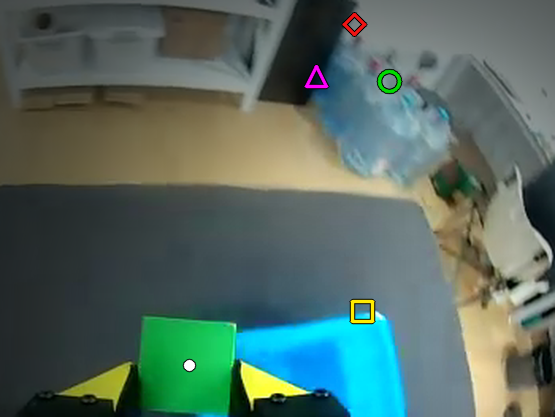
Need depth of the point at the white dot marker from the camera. 11.0 cm
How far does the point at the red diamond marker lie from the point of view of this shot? 163.7 cm
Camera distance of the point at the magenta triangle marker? 164.1 cm
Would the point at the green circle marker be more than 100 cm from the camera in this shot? yes
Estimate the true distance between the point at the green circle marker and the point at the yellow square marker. 144.1 cm
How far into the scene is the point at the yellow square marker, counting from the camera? 36.1 cm
